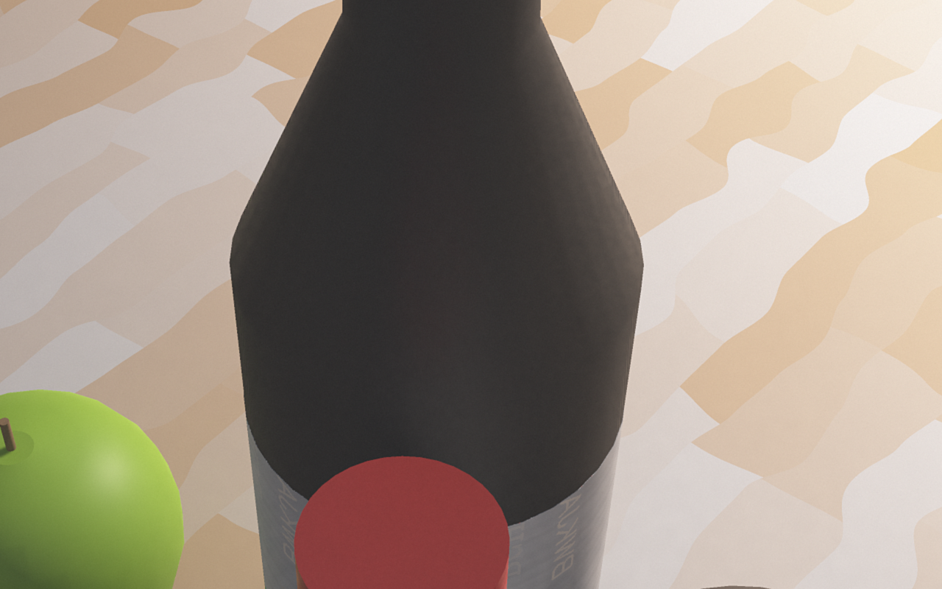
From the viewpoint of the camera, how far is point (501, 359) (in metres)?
0.260

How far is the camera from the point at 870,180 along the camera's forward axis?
1.956 ft

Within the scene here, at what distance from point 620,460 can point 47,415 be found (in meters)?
0.181

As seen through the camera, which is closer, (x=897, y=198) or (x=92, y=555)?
(x=92, y=555)

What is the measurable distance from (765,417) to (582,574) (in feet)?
0.663

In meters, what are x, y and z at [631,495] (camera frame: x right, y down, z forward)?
(0.050, 0.062, 0.484)

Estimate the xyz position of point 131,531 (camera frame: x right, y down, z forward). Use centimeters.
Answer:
(-8.7, 6.0, 39.9)

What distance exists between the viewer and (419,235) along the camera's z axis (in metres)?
0.250

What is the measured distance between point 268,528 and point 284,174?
8.6cm

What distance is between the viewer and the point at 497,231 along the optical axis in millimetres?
252

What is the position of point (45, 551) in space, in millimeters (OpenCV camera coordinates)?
(-105, 64, 386)

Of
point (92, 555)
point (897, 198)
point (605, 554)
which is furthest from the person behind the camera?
point (897, 198)

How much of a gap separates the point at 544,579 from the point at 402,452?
0.176 ft

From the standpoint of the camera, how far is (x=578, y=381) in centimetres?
27.1

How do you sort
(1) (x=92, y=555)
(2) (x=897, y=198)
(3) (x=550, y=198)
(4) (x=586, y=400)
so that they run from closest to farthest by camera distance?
1. (3) (x=550, y=198)
2. (4) (x=586, y=400)
3. (1) (x=92, y=555)
4. (2) (x=897, y=198)

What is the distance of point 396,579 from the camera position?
0.213 meters

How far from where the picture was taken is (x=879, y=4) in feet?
2.238

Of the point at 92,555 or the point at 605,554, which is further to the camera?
the point at 605,554

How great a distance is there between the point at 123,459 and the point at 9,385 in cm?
12.0

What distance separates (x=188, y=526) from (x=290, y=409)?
208 millimetres

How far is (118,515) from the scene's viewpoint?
398 millimetres

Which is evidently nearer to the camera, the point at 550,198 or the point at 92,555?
the point at 550,198

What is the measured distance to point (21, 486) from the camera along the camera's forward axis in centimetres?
39.0
